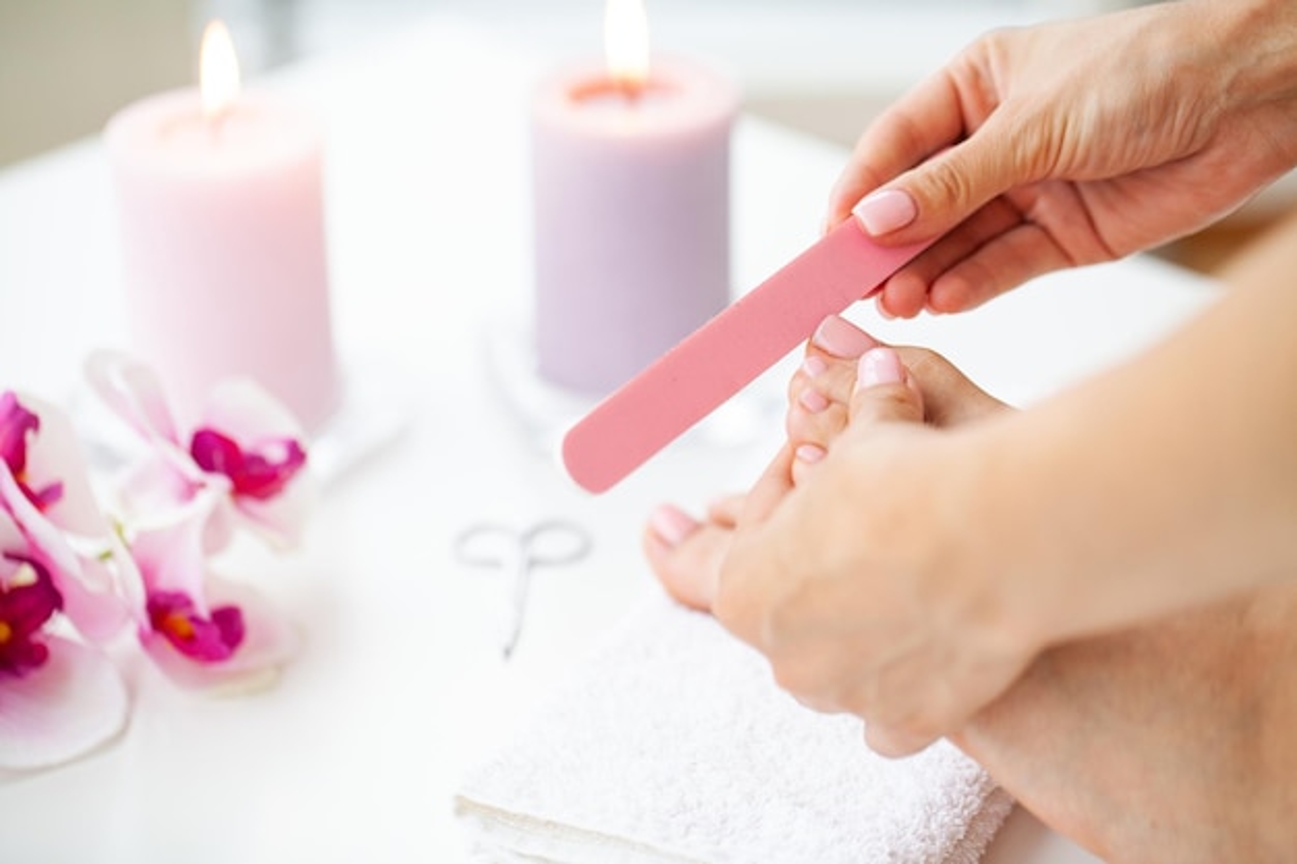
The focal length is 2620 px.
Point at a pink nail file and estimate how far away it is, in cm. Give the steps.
Position in the image: (726, 353)
Edge pixels: (568, 473), (925, 245)
Size in the image = √((925 - 568)² + (473 - 245)²) = 424 px
True size ≈ 13.1 cm
Depth = focal length × true size / size in the image = 2620 × 13.1 / 424 = 80.9 cm
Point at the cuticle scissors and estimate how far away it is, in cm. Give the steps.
Position in the image: (521, 558)
Edge pixels: (473, 566), (579, 527)
Size in the image = √((579 - 473)² + (566 - 527)²) = 113 px
True size ≈ 3.9 cm
Depth = focal length × true size / size in the image = 2620 × 3.9 / 113 = 90.4 cm
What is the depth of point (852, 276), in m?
0.831
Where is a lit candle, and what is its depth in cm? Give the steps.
Position in the image: (226, 239)
Edge pixels: (206, 32), (309, 425)
Size in the image = √((309 - 206)² + (425 - 32)²) = 406 px
True size ≈ 14.5 cm
Depth = focal length × true size / size in the image = 2620 × 14.5 / 406 = 93.6 cm
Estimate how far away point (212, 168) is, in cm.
91.7
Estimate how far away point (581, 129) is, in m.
0.948
